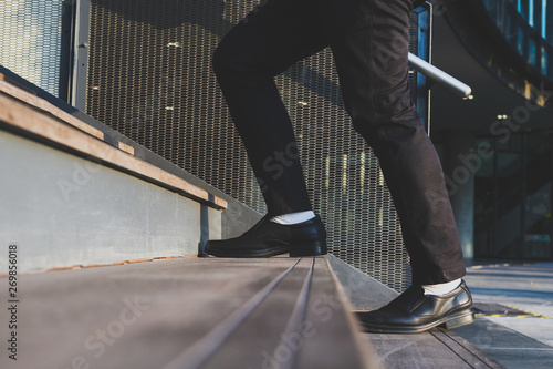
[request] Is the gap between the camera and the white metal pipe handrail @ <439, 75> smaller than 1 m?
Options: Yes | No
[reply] No
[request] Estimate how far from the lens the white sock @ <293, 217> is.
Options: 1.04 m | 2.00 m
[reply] 2.00 m
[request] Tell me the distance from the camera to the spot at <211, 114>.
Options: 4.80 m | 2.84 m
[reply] 2.84 m
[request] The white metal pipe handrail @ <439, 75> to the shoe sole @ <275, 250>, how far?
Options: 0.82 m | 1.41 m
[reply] 0.82 m
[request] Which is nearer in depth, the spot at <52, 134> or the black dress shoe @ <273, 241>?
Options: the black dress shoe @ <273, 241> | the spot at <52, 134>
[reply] the spot at <52, 134>
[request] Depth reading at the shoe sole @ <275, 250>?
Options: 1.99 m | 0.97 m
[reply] 1.99 m
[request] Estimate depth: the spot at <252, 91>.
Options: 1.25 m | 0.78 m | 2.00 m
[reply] 2.00 m
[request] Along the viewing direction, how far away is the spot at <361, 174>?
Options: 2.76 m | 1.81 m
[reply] 2.76 m
